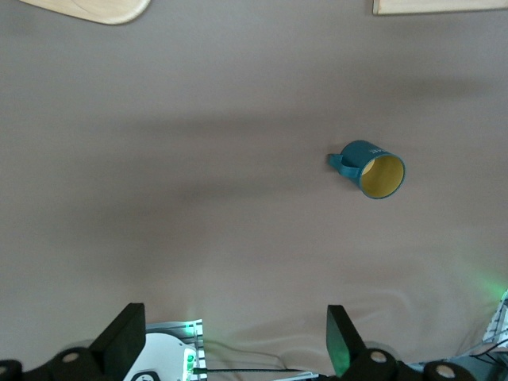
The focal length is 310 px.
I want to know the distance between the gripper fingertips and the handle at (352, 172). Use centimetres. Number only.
39.8
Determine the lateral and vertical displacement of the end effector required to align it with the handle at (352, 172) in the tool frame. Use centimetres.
16.8 to the right, then 6.7 up
